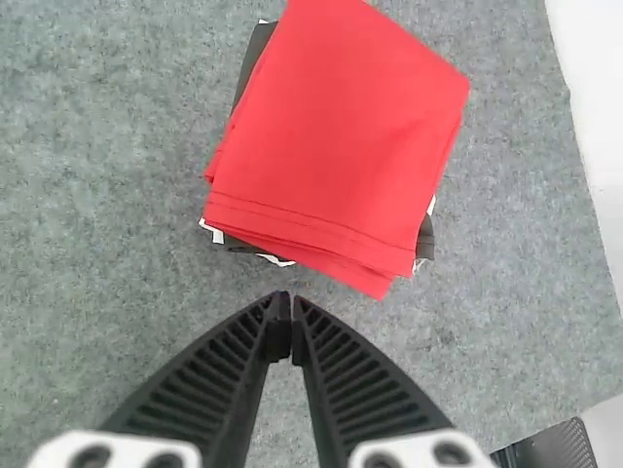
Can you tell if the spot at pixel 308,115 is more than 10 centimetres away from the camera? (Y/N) Y
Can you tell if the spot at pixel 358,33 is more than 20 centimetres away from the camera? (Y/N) Y
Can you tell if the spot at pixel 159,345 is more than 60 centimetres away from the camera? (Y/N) N
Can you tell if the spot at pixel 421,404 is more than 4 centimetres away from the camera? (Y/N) Y
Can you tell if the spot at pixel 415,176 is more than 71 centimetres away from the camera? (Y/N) N
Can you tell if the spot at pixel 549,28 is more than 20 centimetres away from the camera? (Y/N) Y
